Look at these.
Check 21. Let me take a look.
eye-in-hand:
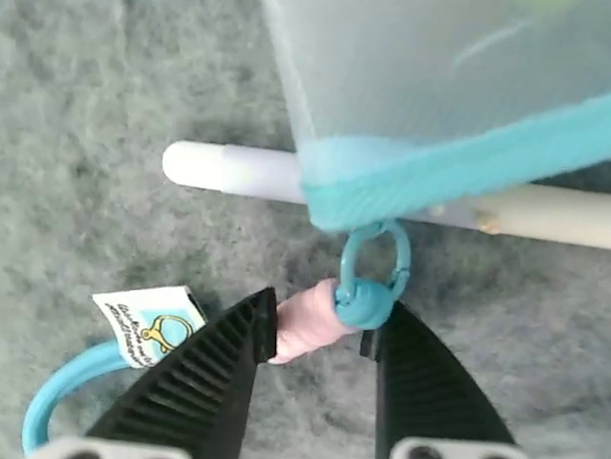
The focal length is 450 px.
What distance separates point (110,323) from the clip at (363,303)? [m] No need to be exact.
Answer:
roughly 0.09 meters
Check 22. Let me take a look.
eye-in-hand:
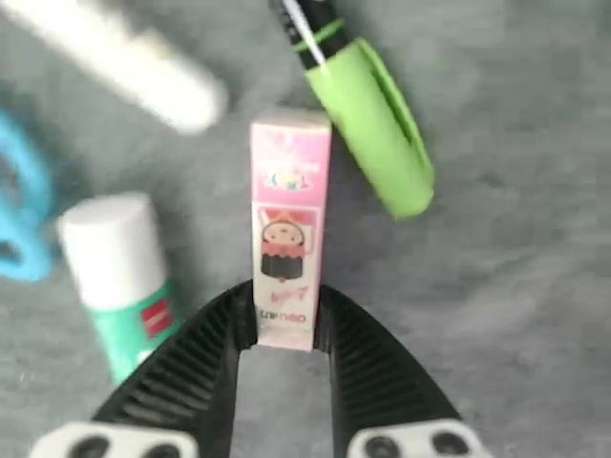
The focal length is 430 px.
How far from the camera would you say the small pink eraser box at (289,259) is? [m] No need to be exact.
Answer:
roughly 0.11 meters
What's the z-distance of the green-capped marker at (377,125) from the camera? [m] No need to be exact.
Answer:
roughly 0.10 meters
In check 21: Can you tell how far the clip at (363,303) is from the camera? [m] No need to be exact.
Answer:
roughly 0.11 meters
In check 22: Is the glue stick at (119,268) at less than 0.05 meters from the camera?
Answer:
nope
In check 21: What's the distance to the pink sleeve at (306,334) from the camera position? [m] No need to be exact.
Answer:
roughly 0.12 meters
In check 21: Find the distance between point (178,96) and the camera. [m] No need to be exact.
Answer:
roughly 0.13 meters
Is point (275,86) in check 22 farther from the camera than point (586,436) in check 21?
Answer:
nope
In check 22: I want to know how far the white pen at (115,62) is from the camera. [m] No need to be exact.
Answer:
roughly 0.09 meters
